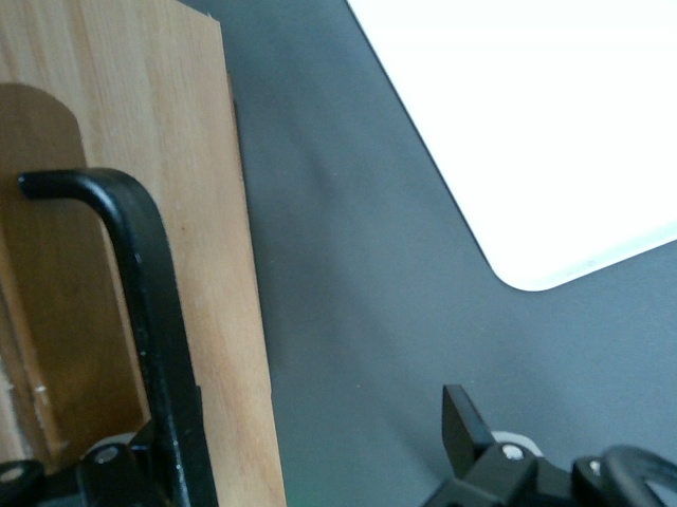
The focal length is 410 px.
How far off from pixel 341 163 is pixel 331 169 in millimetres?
11

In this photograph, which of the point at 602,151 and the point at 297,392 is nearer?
the point at 602,151

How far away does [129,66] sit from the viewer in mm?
148

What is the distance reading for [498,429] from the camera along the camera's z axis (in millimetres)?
393

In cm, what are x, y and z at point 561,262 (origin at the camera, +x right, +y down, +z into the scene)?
(17.8, 0.7, 33.2)

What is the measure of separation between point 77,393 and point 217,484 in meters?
0.09

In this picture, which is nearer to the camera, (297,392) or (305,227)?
(305,227)

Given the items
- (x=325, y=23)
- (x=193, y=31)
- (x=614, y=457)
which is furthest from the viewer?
(x=325, y=23)

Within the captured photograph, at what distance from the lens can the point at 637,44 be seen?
0.922 ft

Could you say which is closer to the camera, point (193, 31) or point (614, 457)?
point (614, 457)

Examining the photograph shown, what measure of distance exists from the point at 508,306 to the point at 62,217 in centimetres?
33.5

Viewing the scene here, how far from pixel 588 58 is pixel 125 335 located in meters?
0.34

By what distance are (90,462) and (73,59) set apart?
117 millimetres

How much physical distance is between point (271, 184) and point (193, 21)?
8.29 inches

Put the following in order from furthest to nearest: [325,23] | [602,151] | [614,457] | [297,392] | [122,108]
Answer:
[297,392] → [325,23] → [602,151] → [122,108] → [614,457]

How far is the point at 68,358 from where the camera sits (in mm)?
119

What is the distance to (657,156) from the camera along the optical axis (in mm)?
295

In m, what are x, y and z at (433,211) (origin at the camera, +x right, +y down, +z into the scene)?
(0.078, -0.037, 0.354)

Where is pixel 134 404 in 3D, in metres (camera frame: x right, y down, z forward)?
(-0.072, 0.052, 0.141)

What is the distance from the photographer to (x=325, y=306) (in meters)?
0.41

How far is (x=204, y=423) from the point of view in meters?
0.17

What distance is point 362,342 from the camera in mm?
411

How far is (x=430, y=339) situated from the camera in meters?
0.39
